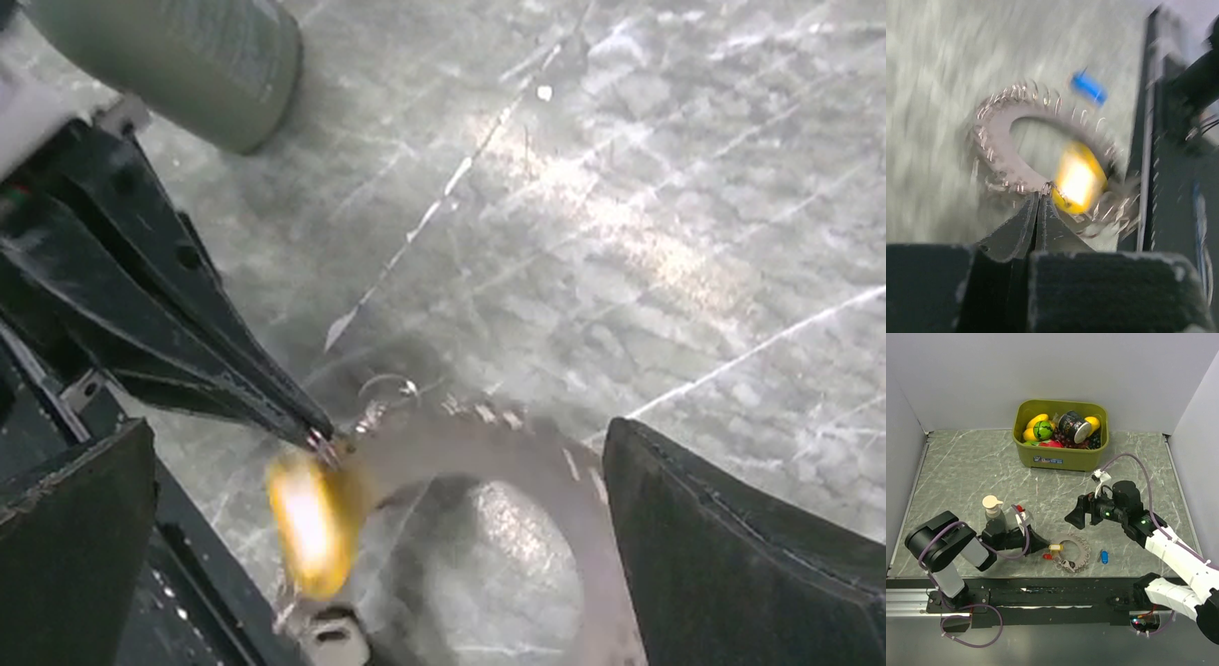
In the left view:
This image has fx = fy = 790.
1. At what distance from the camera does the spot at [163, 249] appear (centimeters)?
The spot at [163, 249] has a depth from the camera of 25.6 cm.
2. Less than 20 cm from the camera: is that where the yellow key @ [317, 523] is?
no
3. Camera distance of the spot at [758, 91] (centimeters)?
The camera sees the spot at [758, 91] at a depth of 30.8 cm.
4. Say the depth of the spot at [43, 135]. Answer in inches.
From where the picture was taken, the spot at [43, 135] is about 9.1 in away.
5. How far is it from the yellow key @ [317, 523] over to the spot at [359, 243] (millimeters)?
The distance separating the yellow key @ [317, 523] and the spot at [359, 243] is roughly 143 mm.
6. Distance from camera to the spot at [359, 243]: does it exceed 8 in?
yes
